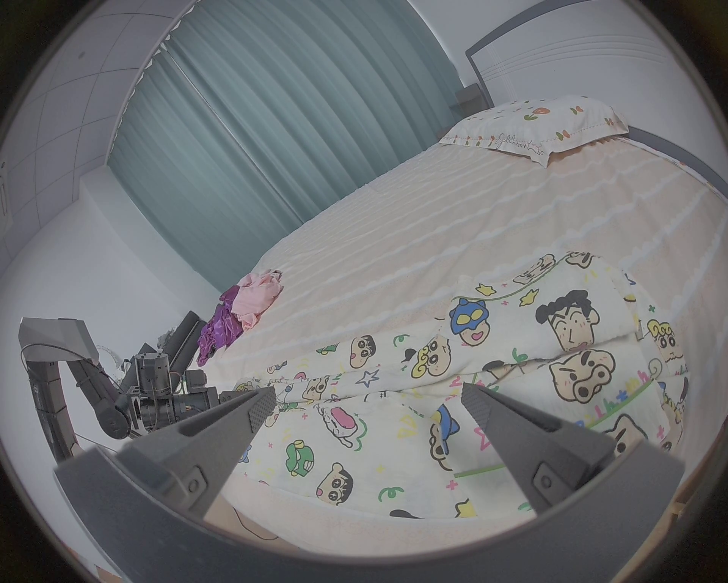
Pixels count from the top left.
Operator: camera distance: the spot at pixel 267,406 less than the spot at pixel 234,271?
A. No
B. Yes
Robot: B
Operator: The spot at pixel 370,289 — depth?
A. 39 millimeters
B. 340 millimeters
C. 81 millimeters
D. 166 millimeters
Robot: B
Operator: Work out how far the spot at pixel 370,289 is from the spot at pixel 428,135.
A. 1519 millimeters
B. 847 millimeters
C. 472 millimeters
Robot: A
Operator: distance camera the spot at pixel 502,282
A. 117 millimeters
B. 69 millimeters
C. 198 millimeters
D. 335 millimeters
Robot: C
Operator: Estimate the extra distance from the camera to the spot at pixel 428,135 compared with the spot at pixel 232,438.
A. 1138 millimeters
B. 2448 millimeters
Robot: A
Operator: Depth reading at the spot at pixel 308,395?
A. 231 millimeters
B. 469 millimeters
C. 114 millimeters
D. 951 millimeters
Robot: A
